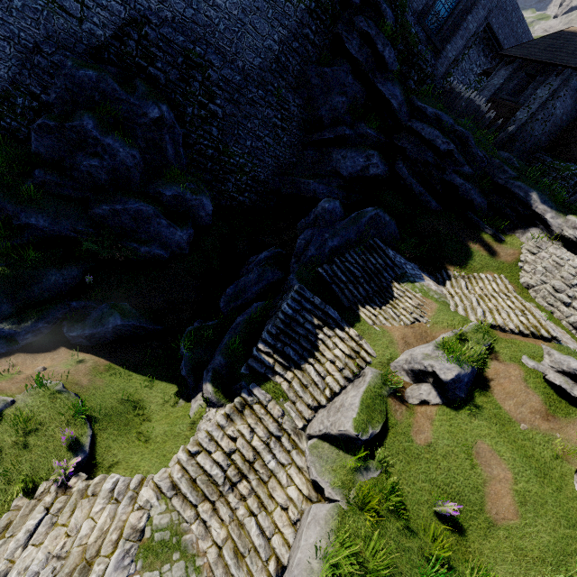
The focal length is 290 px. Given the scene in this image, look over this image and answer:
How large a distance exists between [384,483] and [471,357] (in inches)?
189

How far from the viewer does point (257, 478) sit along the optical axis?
320 inches

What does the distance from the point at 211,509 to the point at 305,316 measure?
6428mm

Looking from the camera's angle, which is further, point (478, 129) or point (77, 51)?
point (478, 129)

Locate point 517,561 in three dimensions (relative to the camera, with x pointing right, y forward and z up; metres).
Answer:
(5.61, 7.06, -6.67)

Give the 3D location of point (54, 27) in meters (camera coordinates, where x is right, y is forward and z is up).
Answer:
(-9.78, 12.06, 10.91)

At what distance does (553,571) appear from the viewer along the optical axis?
680 cm

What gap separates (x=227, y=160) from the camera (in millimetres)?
17031

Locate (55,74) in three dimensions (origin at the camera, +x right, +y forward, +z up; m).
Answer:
(-10.09, 12.48, 9.27)

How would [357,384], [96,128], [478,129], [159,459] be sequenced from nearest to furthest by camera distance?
1. [159,459]
2. [357,384]
3. [96,128]
4. [478,129]

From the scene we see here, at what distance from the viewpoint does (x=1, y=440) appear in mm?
7781

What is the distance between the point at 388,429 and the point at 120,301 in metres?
12.5

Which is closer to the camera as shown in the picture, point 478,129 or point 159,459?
point 159,459

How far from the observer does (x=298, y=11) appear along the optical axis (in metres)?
14.0

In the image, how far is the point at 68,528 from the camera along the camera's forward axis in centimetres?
662

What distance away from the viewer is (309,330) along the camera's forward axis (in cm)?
1098

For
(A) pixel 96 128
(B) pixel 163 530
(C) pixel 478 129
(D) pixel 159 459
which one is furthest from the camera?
(C) pixel 478 129

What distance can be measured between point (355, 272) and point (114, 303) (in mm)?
10929

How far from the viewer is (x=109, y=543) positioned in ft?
21.0

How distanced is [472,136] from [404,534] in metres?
18.6

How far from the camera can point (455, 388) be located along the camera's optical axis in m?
9.24

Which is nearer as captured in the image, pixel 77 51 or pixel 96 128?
pixel 96 128

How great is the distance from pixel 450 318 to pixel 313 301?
561cm
